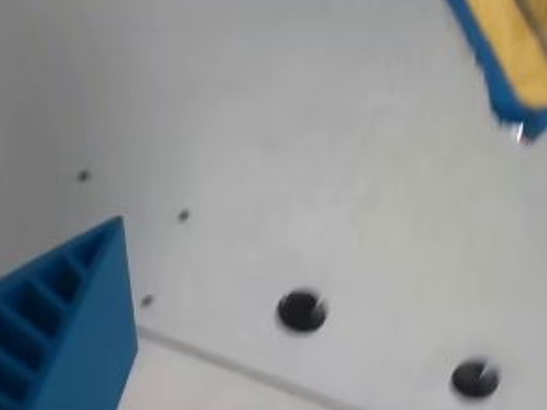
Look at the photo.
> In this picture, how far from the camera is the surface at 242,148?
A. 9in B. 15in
B.
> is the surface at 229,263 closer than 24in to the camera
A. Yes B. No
A.
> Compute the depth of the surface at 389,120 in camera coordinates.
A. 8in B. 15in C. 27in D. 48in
B.
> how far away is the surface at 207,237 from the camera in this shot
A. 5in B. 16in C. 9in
B.
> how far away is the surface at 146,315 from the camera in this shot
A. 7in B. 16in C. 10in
B.
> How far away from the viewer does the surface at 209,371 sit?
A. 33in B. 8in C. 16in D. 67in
C.
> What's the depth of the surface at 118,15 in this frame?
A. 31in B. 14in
B.
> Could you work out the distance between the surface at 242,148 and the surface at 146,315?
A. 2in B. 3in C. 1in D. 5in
B.
